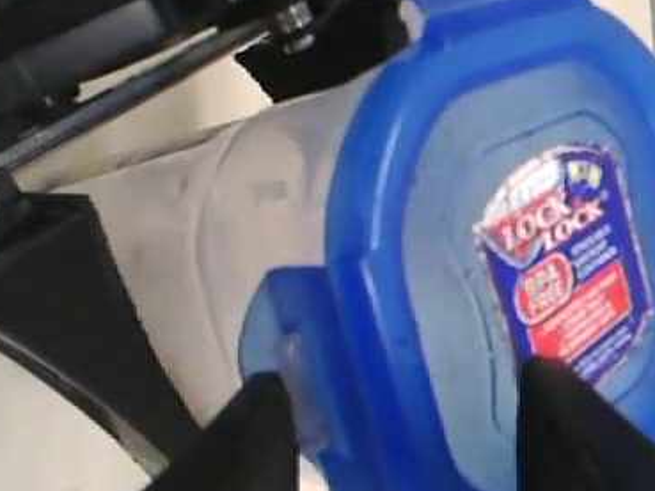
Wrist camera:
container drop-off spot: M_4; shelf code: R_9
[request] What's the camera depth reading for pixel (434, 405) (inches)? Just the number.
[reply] 4.5
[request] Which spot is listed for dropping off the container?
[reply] M_4
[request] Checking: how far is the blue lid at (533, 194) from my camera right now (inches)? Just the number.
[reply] 4.8
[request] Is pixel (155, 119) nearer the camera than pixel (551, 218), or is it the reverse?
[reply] pixel (551, 218)
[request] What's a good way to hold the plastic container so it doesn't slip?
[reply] Grip it firmly by its sides.
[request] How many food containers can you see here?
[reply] There is one food container.
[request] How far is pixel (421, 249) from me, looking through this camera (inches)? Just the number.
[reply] 4.4
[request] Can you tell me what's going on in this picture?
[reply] A clear plastic food container is seen at an angle, close to the camera, with a colorful brand sticker on its blue top. Black gripper parts and metal rods surround it, and the background is pale.
